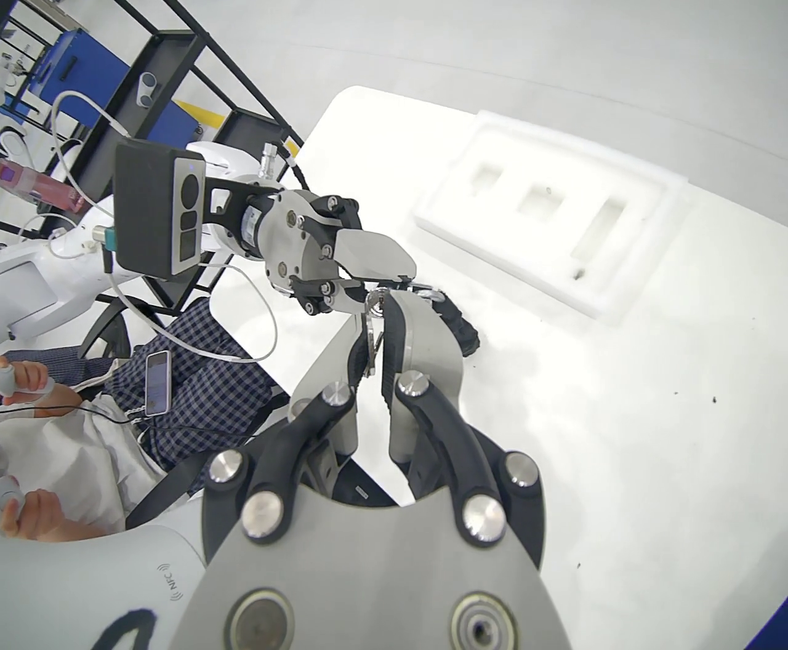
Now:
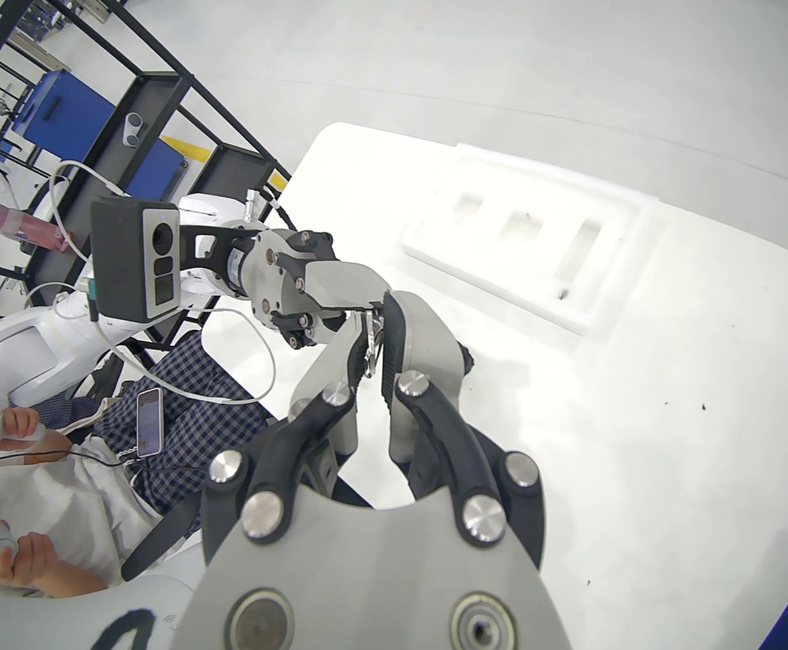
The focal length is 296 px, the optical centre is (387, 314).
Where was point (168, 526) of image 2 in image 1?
[171, 484]
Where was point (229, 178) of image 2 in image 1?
[244, 143]
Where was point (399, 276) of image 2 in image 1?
[411, 249]
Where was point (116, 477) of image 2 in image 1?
[124, 434]
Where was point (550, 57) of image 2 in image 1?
[584, 29]
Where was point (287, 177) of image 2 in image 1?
[299, 144]
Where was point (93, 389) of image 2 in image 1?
[106, 350]
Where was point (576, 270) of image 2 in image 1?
[595, 250]
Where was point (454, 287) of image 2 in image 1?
[465, 262]
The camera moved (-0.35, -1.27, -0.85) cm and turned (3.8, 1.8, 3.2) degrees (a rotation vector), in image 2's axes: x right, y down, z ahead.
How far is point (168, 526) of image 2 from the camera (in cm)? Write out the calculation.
Same point in image 1: (171, 484)
Lens distortion: too large to triangulate
Depth ≈ 55.1 cm
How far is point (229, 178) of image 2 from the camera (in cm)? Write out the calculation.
Same point in image 1: (244, 143)
Lens distortion: small
Without the rotation = (244, 143) rotated by (-3.8, -1.8, -3.2) degrees = (229, 174)
Disparity in y = 174 − 178 = -4 px, too small to triangulate
Depth ≈ 109.5 cm
